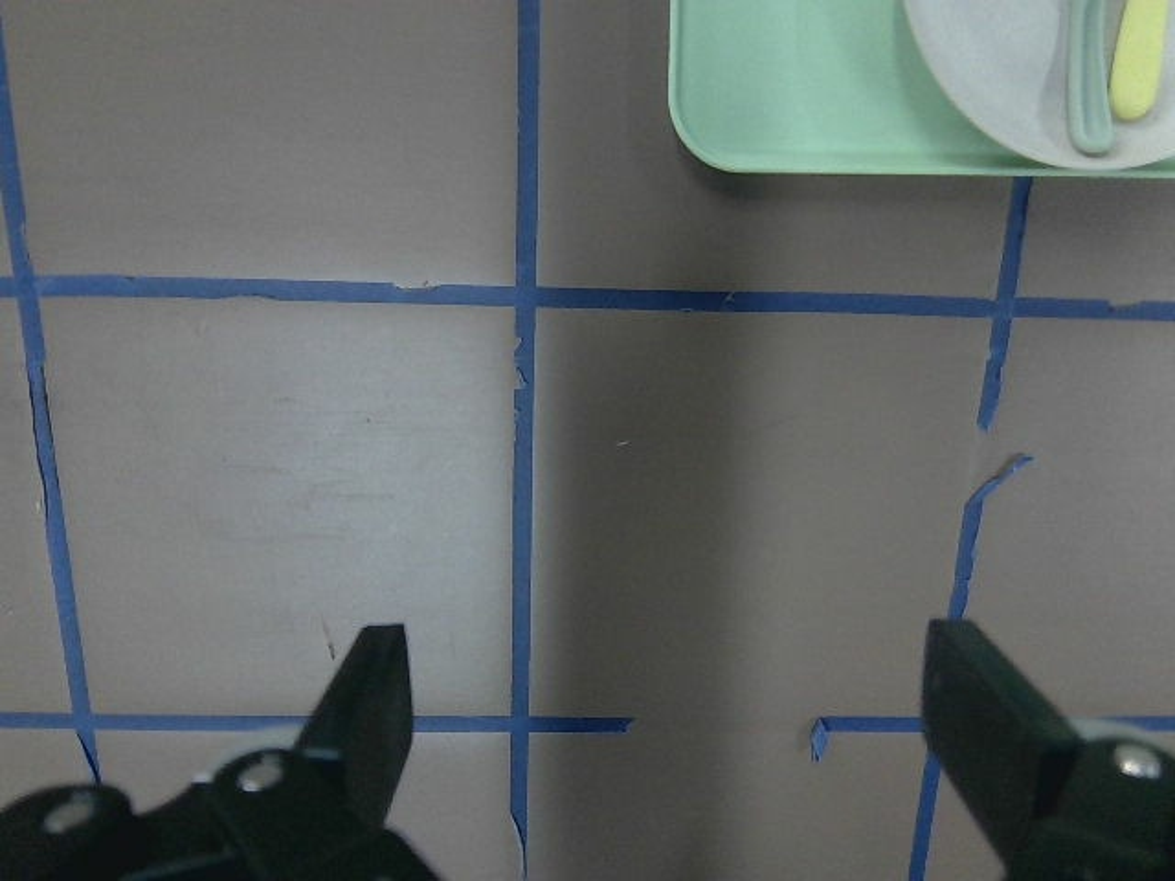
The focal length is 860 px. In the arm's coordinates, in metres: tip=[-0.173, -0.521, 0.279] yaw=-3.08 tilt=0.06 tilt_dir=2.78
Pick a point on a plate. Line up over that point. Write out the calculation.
Plate: at (997, 54)
Where the gripper would land: (605, 387)
Error right in the image ≈ 0.184 m
Error up in the image ≈ 0.153 m
Image right, in the arm's axes = (cos(yaw), sin(yaw)) = (cos(-3.08), sin(-3.08)) = (-0.998, -0.062)
Image up, in the arm's axes = (-sin(yaw), cos(yaw)) = (0.062, -0.998)
Move = error right · image right + error up · image up = 0.184 · (-0.998, -0.062) + 0.153 · (0.062, -0.998) = (-0.174, -0.164) m
New position = tip + move = (-0.173, -0.521) + (-0.174, -0.164) = (-0.347, -0.685) m
Distance to move = √((-0.174)² + (-0.164)²) = 0.239 m
Lined up before the move (within 0.02 m)? 0.239 ≥ 0.02, so no
